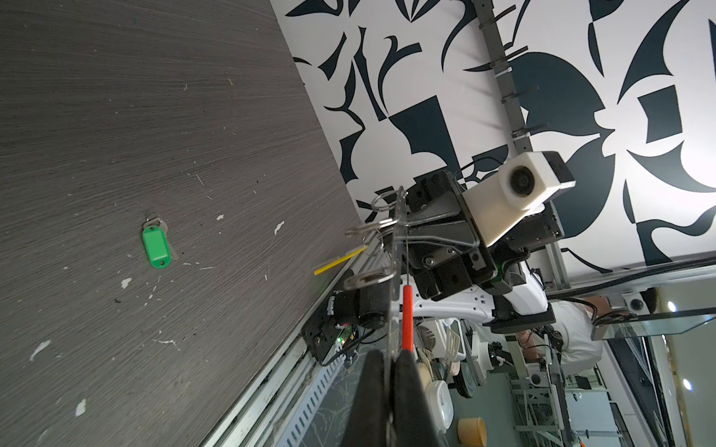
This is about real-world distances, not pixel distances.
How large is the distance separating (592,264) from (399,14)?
734 millimetres

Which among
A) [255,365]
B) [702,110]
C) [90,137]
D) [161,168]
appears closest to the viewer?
[90,137]

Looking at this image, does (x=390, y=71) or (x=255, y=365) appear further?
(x=390, y=71)

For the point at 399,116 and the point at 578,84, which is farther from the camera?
the point at 399,116

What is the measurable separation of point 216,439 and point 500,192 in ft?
1.377

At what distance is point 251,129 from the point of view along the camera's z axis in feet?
1.787

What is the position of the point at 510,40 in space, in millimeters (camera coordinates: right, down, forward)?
(333, -371, 574)

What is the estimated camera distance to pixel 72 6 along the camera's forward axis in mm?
357

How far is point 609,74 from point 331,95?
2.098 ft

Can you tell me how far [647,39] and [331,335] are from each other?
81.3 centimetres

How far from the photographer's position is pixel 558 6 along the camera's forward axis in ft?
1.712

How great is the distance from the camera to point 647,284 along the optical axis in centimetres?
60.7

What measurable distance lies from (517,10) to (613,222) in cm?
49.6

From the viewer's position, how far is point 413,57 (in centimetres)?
66.5

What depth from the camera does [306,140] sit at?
683 mm

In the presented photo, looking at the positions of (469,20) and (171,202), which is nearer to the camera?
(171,202)

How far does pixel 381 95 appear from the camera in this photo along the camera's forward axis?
0.728 m

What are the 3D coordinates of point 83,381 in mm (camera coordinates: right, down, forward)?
(-248, 133, 304)

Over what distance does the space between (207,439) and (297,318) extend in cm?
19.2

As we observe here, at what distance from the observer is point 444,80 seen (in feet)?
2.150

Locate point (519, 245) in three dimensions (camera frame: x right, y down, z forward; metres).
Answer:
(0.173, 0.021, 0.293)

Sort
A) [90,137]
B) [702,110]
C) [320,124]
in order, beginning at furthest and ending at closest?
1. [320,124]
2. [702,110]
3. [90,137]

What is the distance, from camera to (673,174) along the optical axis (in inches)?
21.27
